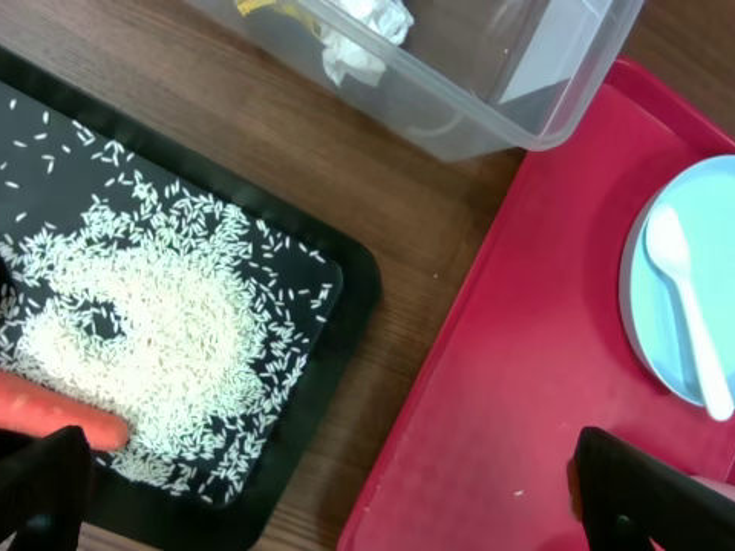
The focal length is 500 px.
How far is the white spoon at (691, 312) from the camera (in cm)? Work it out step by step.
Real size: about 15.6 cm
Edges: (652, 208), (730, 416)
Size in the image = sqrt((730 - 652)^2 + (416 - 208)^2) = 222 px
Distance from the camera = focal length * real size / size in the image = 500 * 15.6 / 222 = 35.1 cm
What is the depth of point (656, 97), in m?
0.352
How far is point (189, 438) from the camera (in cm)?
28.8
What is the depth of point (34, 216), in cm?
26.4
